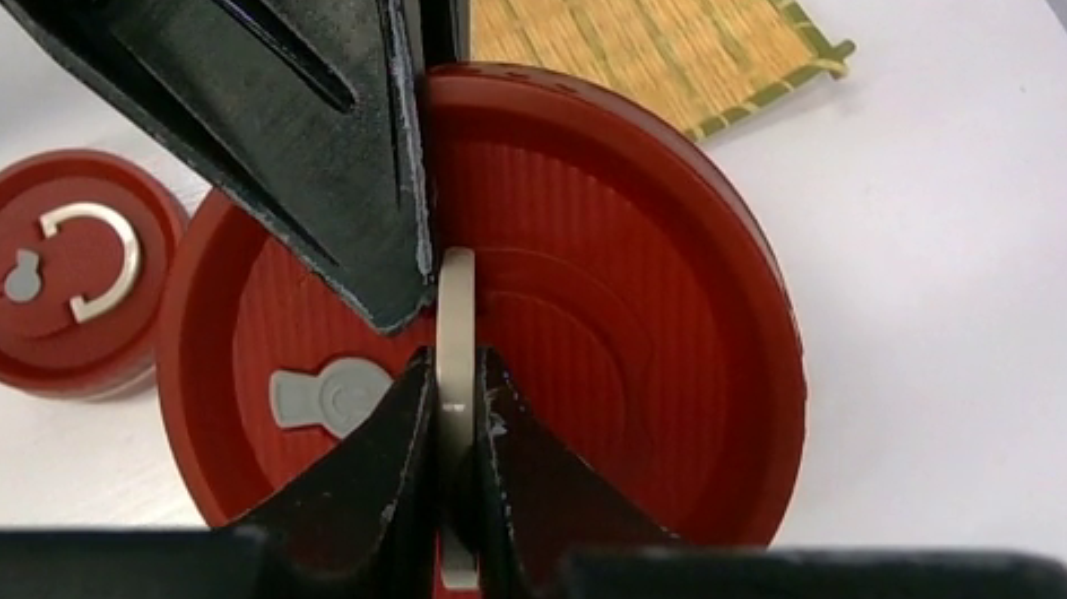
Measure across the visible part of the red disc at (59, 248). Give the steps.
Physical size ≈ 11.2 cm
Edge pixels: (26, 390), (82, 153)
Apparent size = √((82 − 26)² + (390 − 153)²) = 244 px
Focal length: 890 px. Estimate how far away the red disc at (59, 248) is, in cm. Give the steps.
Depth = focal length × physical size / apparent size = 890 × 11.2 / 244 = 40.9 cm
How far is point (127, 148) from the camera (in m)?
0.483
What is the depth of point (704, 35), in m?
0.500
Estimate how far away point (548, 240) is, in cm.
15.2
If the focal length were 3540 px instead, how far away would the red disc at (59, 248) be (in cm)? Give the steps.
Depth = focal length × physical size / apparent size = 3540 × 11.2 / 244 = 162.5 cm
